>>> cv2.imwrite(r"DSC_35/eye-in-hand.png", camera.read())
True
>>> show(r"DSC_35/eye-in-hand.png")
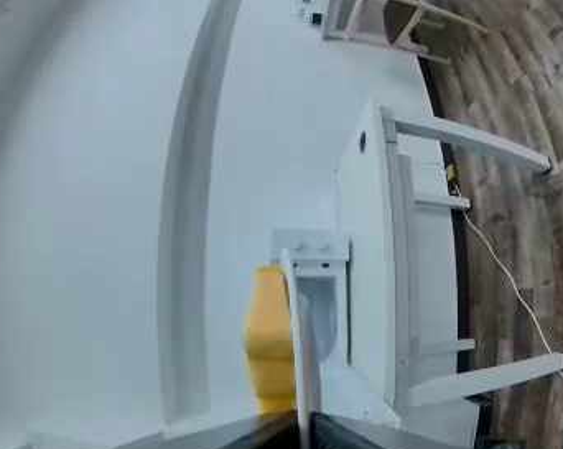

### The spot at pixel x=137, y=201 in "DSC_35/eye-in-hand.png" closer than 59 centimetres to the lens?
no

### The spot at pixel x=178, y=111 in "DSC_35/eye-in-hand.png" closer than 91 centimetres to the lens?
no

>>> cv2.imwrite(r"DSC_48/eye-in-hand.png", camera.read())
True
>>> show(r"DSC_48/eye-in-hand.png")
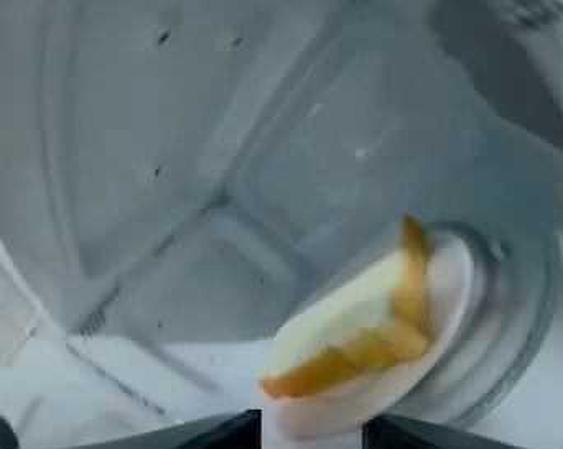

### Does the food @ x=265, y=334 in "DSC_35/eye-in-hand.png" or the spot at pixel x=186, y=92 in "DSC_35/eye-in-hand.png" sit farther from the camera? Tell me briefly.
The spot at pixel x=186, y=92 in "DSC_35/eye-in-hand.png".

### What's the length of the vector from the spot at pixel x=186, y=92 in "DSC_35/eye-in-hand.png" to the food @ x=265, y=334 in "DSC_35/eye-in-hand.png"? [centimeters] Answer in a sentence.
The distance is about 146.9 centimetres.

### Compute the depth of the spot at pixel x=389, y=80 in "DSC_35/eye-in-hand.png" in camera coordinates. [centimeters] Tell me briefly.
Roughly 142.4 centimetres.

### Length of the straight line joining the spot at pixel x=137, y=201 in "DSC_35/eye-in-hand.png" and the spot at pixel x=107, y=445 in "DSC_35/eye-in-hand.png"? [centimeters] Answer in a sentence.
It's about 95.6 centimetres.

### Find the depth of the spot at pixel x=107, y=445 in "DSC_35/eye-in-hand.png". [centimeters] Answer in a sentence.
It's about 59.1 centimetres away.

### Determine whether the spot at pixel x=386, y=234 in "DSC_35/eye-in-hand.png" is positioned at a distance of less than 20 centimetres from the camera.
no

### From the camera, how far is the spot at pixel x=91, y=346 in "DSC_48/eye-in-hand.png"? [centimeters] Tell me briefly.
About 16.6 centimetres from the camera.

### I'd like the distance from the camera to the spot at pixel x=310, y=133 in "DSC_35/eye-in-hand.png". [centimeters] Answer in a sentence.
The camera is 128.6 centimetres from the spot at pixel x=310, y=133 in "DSC_35/eye-in-hand.png".

